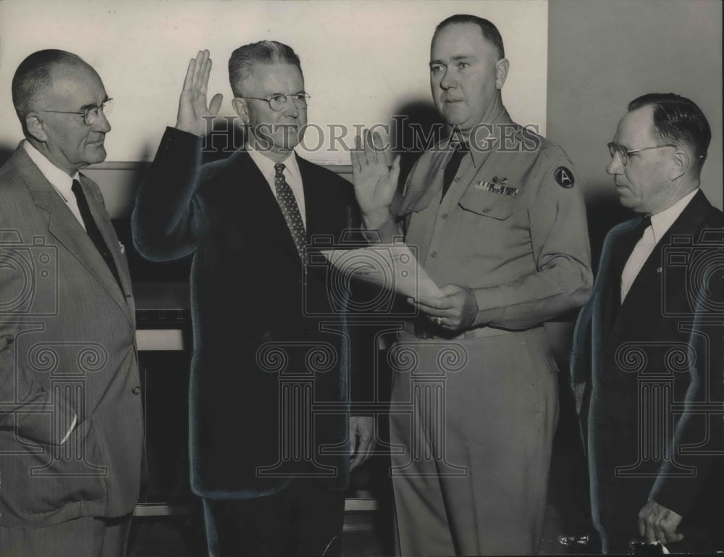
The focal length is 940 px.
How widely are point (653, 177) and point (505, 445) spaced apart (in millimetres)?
982

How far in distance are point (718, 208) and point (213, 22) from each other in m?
1.93

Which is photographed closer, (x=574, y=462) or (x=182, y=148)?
(x=182, y=148)

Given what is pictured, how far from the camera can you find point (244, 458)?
2965mm

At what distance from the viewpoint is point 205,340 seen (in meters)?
2.99

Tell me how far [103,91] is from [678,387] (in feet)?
6.80

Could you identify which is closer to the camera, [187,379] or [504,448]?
[504,448]

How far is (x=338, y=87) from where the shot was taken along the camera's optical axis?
11.0ft

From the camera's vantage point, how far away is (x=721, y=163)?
3465 millimetres

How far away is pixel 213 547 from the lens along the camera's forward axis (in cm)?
299

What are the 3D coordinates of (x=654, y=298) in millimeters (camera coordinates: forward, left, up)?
(2965, -924, -64)

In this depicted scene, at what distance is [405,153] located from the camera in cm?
334

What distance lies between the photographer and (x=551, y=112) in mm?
3424

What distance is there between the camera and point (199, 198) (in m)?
3.00

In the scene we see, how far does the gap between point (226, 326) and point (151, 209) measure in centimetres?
44

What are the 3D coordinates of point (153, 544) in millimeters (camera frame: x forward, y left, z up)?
(3557, 791, -1006)

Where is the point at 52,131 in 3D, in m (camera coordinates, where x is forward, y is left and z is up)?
(2.83, 0.93, 0.44)

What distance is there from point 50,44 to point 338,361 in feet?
4.84

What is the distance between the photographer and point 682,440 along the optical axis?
309cm

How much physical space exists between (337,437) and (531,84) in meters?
1.44

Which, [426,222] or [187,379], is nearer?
[426,222]
